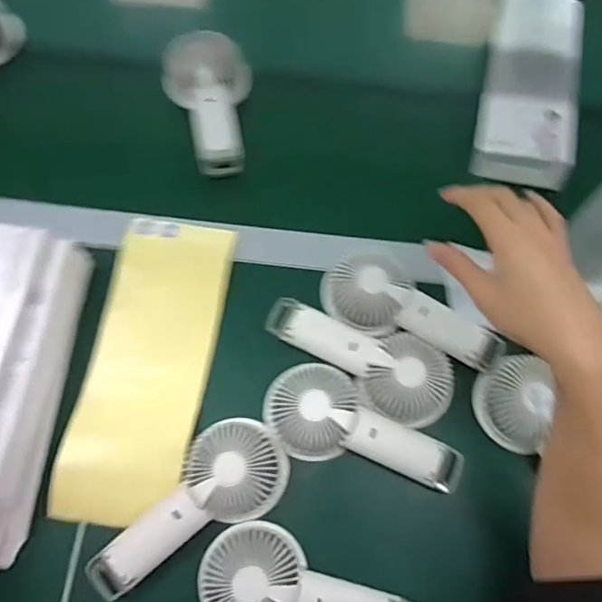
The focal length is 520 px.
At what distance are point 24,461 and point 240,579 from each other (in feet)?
0.707

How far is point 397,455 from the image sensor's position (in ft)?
1.490

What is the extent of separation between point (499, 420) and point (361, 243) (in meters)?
0.217

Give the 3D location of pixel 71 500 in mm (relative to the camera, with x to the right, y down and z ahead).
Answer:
(-203, 178, 470)

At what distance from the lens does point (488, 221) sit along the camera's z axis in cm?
37.1

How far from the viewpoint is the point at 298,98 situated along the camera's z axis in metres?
0.661

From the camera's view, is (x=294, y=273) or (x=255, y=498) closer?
(x=255, y=498)

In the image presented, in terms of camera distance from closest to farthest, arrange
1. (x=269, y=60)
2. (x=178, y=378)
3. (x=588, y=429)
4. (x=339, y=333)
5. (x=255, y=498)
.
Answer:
(x=588, y=429) < (x=255, y=498) < (x=339, y=333) < (x=178, y=378) < (x=269, y=60)

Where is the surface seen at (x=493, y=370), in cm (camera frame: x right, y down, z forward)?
(18.1, 6.5, 47.7)

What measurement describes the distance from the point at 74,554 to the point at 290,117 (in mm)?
529

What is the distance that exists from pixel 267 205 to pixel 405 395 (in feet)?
1.107

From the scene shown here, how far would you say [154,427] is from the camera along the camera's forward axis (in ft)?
1.686

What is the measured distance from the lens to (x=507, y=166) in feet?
1.834

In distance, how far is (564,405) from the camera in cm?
34.3

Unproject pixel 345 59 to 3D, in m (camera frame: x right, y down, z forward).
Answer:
(0.078, -0.407, 0.894)

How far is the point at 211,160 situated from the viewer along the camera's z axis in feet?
1.917

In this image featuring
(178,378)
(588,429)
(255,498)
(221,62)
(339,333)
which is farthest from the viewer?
(221,62)

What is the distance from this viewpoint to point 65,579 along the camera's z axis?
17.67 inches

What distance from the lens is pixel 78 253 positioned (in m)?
0.513

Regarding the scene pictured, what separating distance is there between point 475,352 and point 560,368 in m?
0.141

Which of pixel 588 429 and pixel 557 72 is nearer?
pixel 588 429

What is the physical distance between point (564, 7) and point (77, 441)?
27.80 inches

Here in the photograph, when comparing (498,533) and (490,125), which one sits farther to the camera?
(490,125)
